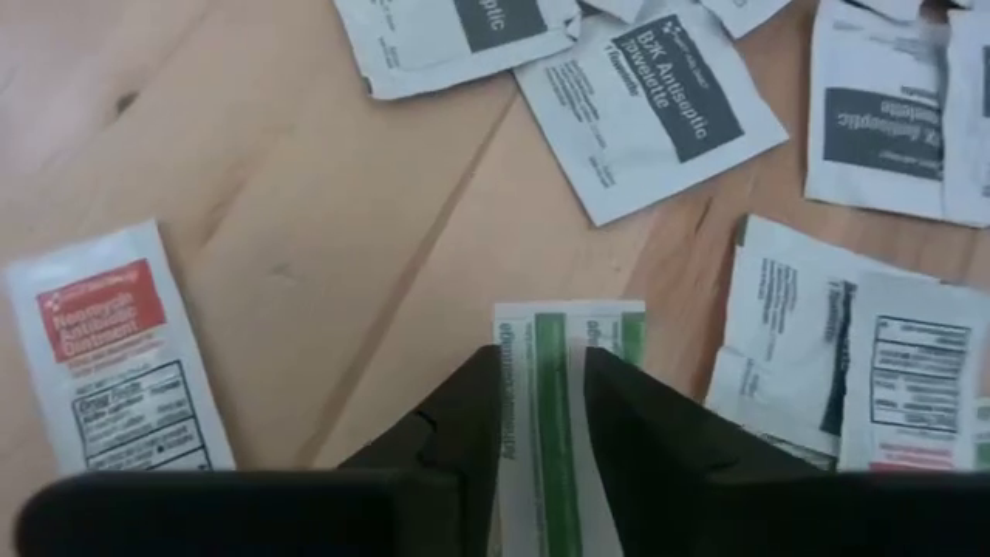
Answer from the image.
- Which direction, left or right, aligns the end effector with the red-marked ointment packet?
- Left
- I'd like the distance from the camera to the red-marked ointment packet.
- 0.102m
